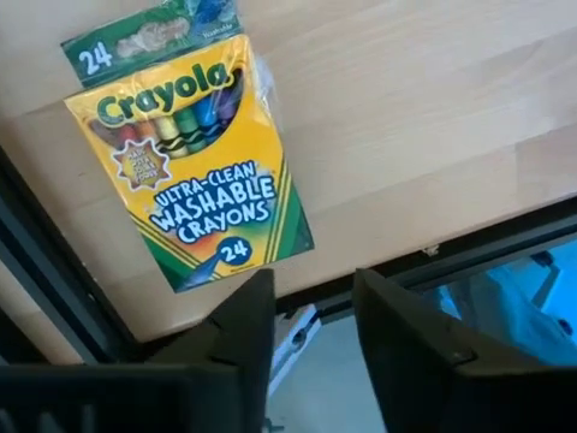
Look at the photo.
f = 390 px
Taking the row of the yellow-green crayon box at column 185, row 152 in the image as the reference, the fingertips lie below it.
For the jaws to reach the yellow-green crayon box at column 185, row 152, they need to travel 4 cm left, 3 cm up and 6 cm forward.
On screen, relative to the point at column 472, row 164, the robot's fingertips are lower.
